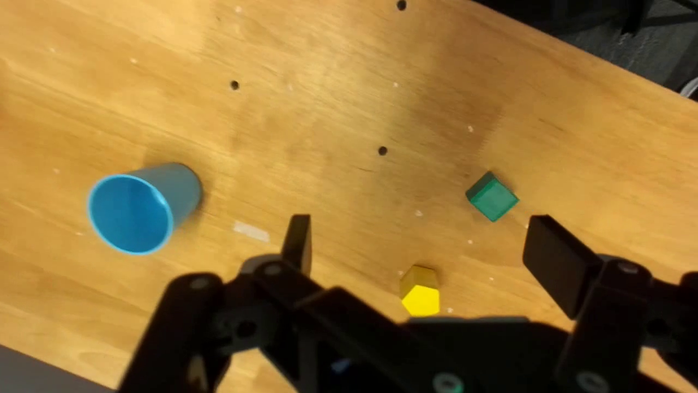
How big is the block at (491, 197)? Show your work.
Actual span ≈ 3.9 cm
Opposite edges: (476, 182), (506, 212)
Apparent span = √((506 - 476)² + (212 - 182)²) = 42 px
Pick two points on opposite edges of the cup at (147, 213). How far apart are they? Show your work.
Actual span ≈ 7.6 cm
Opposite edges: (138, 170), (156, 250)
Apparent span = √((156 - 138)² + (250 - 170)²) = 82 px
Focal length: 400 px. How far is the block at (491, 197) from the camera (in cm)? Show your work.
Depth = focal length · actual span / apparent span = 400 · 3.9 / 42 = 37.1 cm
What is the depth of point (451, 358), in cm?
7.5
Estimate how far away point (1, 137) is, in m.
0.444
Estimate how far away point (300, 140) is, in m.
0.403
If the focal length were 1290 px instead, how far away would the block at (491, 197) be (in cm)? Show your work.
Depth = focal length · actual span / apparent span = 1290 · 3.9 / 42 = 119.8 cm
